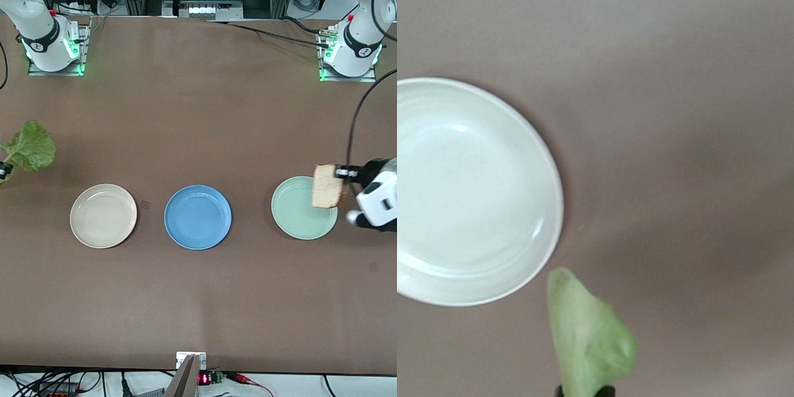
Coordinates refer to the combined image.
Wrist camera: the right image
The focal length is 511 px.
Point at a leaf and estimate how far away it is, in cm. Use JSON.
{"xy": [587, 343], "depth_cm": 15.5}
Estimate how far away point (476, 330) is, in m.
0.50
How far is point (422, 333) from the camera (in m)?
0.50
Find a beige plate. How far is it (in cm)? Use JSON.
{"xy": [440, 190], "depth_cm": 43.5}
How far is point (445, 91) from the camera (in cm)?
39.0
